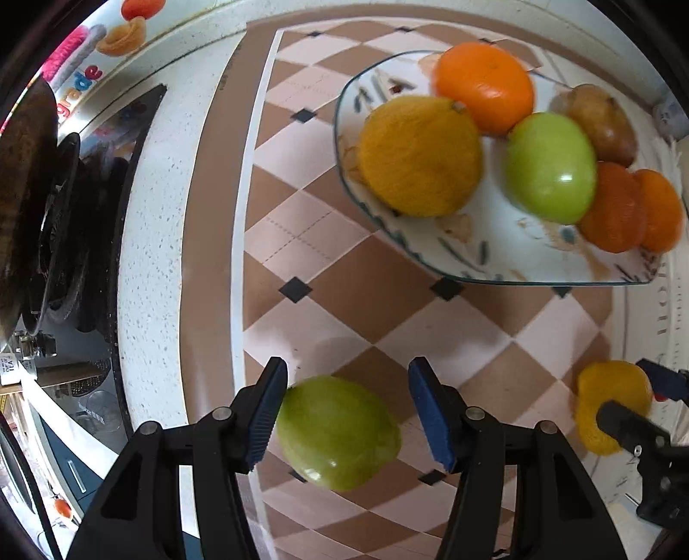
3D distance between the surface at (225, 377) and the surface at (306, 355) ... 55 mm.
depth to the surface at (306, 355) ... 138 mm.
the surface at (333, 241) distance to camera ... 138 mm.
the surface at (257, 94) depth value ... 151 mm.
the surface at (144, 343) camera range ... 152 mm.
